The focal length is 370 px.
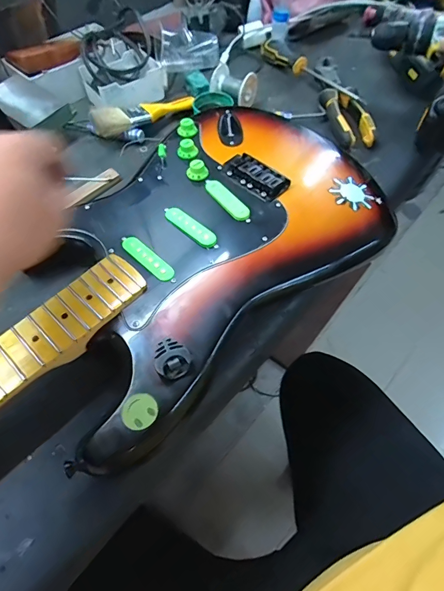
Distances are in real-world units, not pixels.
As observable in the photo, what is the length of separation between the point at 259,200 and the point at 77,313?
0.745ft

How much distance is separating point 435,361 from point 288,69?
1.15 m

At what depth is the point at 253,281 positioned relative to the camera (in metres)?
0.36

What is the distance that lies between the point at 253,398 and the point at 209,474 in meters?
0.24

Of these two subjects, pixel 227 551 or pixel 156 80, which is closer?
pixel 156 80

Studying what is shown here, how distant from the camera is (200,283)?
1.156 ft

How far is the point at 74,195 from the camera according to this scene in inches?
18.78

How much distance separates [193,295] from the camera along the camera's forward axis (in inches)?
13.66

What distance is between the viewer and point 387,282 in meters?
1.33

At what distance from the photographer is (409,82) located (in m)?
0.62

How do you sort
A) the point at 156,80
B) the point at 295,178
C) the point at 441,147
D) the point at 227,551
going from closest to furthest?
the point at 295,178
the point at 441,147
the point at 156,80
the point at 227,551

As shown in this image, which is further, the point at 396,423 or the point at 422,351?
the point at 422,351

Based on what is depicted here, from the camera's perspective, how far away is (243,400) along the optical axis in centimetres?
106.6

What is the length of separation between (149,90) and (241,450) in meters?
0.87

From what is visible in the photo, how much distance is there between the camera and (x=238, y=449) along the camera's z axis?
3.285 feet

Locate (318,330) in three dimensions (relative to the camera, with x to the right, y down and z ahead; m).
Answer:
(0.293, 0.106, 1.122)

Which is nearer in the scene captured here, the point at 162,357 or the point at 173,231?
the point at 162,357

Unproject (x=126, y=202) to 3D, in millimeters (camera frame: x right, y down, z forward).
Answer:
(-110, -107, 421)

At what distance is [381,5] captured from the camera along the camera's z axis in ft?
2.33

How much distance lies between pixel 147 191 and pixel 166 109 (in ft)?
0.69

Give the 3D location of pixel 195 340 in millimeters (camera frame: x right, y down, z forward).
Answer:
(-24, 40, 329)

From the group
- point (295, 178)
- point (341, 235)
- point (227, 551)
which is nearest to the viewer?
point (341, 235)

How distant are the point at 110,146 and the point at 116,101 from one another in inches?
3.38
